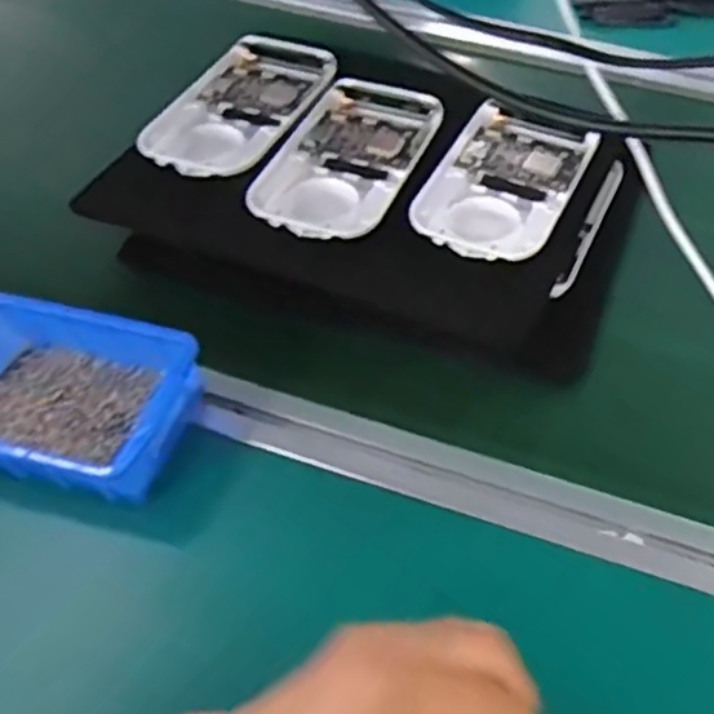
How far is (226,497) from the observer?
516 millimetres

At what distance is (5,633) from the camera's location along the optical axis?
0.495 metres

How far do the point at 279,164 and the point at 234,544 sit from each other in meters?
0.262

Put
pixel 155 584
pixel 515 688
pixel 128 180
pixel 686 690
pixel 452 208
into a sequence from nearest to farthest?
pixel 515 688 < pixel 686 690 < pixel 155 584 < pixel 452 208 < pixel 128 180

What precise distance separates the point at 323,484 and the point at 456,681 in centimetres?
24.0

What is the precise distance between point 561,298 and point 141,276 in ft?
0.956

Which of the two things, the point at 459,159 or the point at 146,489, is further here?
the point at 459,159

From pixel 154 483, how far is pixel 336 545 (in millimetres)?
113

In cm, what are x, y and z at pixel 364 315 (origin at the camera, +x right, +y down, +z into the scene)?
(0.7, -2.8, 55.3)

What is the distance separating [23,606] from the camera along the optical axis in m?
0.498

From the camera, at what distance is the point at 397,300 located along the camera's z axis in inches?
21.58

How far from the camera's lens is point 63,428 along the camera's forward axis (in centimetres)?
52.5

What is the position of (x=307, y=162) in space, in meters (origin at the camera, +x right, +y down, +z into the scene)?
(-0.033, -0.141, 0.604)

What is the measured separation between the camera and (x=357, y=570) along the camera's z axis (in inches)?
20.24

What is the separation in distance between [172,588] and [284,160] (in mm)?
295

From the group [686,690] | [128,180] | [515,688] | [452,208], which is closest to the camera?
[515,688]

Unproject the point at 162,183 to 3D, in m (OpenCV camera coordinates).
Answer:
(-0.135, -0.124, 0.619)

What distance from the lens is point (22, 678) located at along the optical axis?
0.492m

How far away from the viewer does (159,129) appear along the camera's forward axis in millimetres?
630

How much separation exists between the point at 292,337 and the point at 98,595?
191mm

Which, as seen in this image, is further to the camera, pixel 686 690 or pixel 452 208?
pixel 452 208

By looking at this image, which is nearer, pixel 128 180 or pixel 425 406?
pixel 425 406

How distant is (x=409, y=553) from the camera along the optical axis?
0.510m
